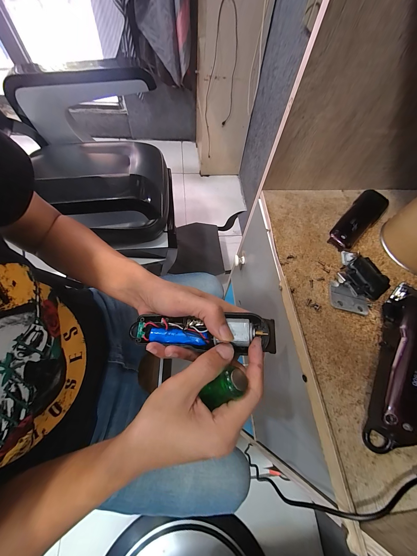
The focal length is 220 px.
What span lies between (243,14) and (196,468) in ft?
5.151

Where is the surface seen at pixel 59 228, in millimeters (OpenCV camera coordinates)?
(-241, -80, 353)

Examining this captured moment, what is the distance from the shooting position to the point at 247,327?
223 mm

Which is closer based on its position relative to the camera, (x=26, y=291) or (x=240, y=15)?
(x=26, y=291)

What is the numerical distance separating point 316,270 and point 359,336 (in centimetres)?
9.1

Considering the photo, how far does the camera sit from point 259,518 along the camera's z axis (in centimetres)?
81.0

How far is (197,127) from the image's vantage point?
1658mm

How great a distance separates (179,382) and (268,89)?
4.521 ft

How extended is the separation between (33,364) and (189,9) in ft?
5.666

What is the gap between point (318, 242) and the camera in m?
0.309

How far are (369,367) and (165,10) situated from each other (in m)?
1.684

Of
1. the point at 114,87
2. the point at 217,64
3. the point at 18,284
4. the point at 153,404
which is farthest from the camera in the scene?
the point at 217,64

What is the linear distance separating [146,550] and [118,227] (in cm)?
108.3

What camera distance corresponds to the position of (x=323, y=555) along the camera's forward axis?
712 mm

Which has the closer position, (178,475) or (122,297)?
(122,297)

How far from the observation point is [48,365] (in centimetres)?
29.5

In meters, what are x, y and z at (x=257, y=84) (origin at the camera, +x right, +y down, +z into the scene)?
(0.248, -0.977, 1.102)

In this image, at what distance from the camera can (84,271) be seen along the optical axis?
341 millimetres

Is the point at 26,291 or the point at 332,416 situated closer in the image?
the point at 332,416

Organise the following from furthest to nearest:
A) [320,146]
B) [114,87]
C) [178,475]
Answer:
[114,87], [178,475], [320,146]

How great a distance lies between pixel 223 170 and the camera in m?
1.632

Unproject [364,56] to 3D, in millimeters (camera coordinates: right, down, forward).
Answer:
(149, -211, 208)

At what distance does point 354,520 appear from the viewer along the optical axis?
0.168m
